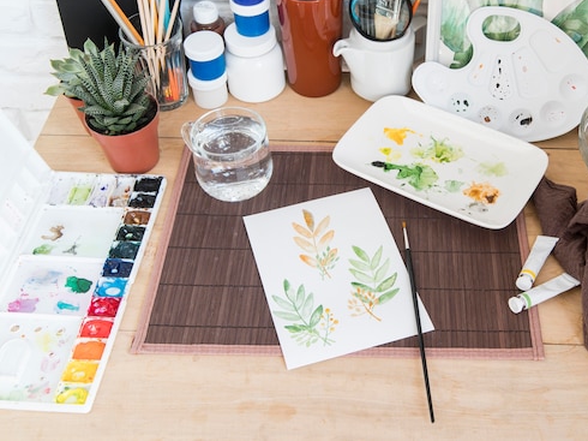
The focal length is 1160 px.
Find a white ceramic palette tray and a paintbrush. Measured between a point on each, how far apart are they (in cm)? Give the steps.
White ceramic palette tray: pixel (442, 161), depth ~ 139.2 cm
Paintbrush: pixel (417, 315), depth ~ 122.8 cm
Offset across the image ~ 17.1 cm
Depth offset = 139.2 - 122.8 = 16.4 cm
Total distance = sqrt(offset across the image**2 + depth offset**2) = sqrt(17.1**2 + 16.4**2) = 23.7 cm
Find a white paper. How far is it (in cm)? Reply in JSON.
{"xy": [333, 278], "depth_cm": 127.0}
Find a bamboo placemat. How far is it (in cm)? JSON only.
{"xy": [233, 287], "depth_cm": 126.3}
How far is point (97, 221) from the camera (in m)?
1.328
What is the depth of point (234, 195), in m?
1.353
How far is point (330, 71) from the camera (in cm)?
147.7
